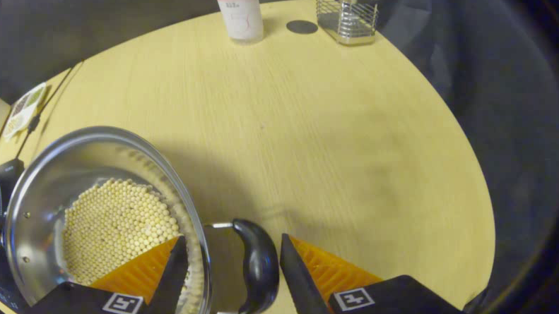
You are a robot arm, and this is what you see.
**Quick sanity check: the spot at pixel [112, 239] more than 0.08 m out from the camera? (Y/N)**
Y

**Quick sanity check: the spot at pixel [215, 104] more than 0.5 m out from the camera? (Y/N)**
N

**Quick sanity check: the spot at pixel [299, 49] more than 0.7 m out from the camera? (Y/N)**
N

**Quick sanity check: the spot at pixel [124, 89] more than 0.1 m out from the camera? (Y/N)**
Y

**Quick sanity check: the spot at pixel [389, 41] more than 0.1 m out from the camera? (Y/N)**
Y

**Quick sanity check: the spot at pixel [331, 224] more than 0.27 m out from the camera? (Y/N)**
N

